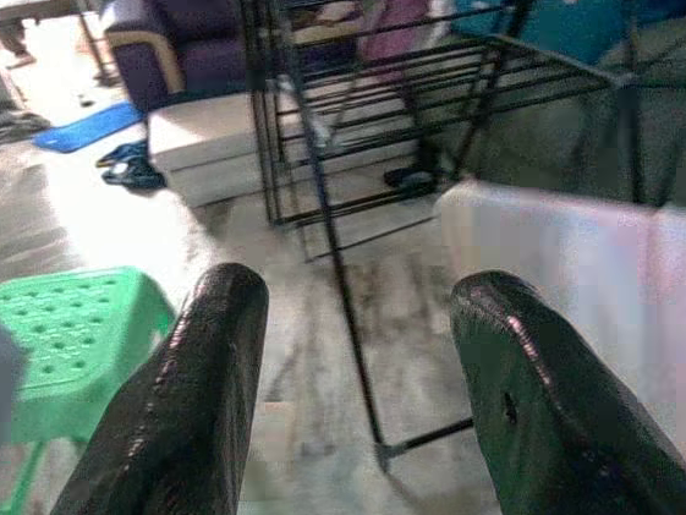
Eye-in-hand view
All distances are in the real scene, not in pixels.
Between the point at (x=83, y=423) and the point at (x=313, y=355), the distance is 53.2 centimeters.
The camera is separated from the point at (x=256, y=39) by 82.4 centimeters.
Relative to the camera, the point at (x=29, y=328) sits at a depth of 59.8 centimeters.
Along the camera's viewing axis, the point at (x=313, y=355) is 101.8 centimeters out.
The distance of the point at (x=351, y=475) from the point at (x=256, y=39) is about 74.3 centimeters.
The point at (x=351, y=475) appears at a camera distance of 81.7 centimeters.
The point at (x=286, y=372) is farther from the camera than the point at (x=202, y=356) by 92.4 centimeters.
